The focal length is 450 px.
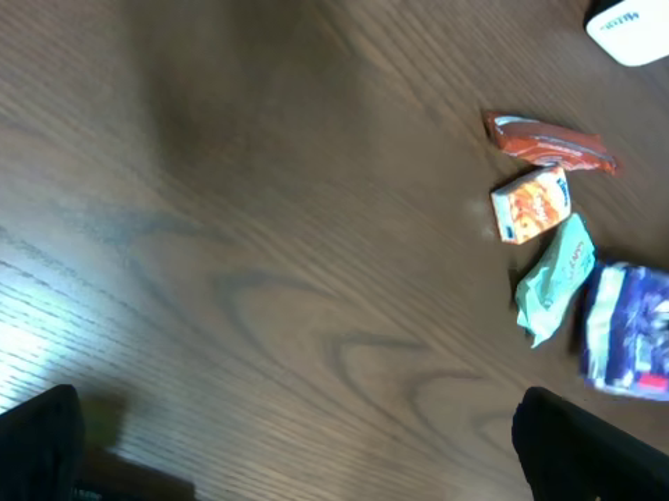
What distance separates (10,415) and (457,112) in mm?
422

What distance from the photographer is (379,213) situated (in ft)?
1.315

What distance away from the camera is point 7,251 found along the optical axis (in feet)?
0.919

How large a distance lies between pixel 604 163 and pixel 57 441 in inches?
20.35

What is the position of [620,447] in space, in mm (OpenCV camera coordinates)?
(43, 30, 71)

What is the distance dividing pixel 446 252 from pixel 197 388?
10.02 inches

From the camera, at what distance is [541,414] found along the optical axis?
0.089 m

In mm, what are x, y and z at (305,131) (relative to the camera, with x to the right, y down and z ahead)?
(-24, -96, 363)

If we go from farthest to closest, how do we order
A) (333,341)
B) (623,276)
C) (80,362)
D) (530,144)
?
1. (623,276)
2. (530,144)
3. (333,341)
4. (80,362)

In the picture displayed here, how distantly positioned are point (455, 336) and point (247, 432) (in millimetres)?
217

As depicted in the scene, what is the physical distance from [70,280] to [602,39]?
547 mm

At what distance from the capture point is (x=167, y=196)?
0.322 meters

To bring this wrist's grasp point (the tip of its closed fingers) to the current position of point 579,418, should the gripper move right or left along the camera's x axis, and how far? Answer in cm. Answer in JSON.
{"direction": "right", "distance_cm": 5.0}

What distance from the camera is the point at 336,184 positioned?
1.246ft

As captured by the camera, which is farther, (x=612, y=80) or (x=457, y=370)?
(x=612, y=80)

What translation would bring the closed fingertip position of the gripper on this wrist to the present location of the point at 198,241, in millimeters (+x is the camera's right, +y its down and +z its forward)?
(-94, -41, 240)

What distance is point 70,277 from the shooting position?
0.980 ft

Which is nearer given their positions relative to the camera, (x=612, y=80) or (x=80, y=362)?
(x=80, y=362)

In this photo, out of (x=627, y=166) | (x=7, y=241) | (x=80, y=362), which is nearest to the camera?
(x=7, y=241)

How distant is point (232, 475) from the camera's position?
366 millimetres

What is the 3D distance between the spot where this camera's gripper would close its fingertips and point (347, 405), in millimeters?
331

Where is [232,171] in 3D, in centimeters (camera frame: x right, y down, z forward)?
(-7.8, -6.0, 34.0)

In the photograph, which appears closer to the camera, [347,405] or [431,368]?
[347,405]

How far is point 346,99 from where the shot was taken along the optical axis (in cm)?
37.6

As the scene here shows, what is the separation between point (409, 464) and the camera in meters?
0.445

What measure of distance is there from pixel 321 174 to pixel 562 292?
28.6 centimetres

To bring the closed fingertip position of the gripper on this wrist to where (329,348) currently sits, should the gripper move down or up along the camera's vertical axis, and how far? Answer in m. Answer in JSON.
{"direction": "down", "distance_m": 0.051}
